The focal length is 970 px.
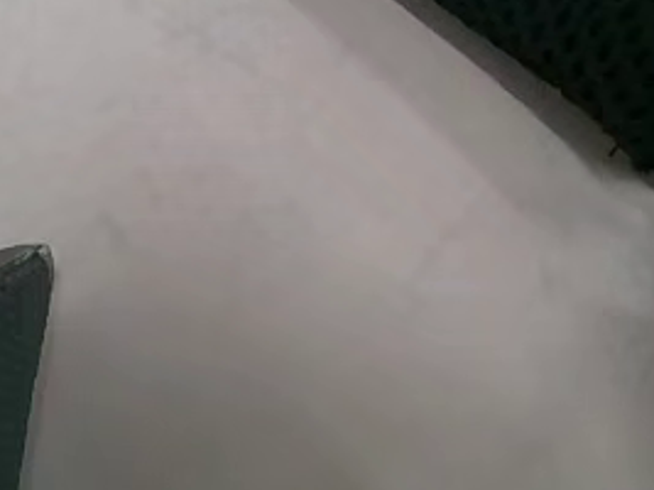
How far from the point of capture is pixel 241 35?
0.125 meters

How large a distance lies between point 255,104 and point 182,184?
0.015m

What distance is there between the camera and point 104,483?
0.095 m

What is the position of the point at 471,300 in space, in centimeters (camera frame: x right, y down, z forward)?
(1.6, 0.6, 10.8)

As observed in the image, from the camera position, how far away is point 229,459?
0.318ft

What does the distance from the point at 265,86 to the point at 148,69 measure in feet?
0.049

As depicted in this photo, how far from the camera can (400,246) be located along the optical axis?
0.364 feet

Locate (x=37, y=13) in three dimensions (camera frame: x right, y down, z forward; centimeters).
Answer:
(-3.8, -3.0, 12.4)

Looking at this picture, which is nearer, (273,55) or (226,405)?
(226,405)

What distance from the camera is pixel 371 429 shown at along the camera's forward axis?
100 mm

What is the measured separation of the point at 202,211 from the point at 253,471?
0.102ft

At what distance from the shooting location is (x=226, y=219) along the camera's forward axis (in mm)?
111

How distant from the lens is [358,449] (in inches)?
3.89

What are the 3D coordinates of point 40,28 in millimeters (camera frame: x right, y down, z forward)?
(-37, -28, 123)

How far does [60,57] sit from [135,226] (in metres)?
0.027

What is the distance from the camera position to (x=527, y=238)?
0.112 meters

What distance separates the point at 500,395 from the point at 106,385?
4.1cm

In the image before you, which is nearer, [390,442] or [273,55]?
[390,442]

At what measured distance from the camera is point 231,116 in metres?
0.118

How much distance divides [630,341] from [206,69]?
0.060 meters
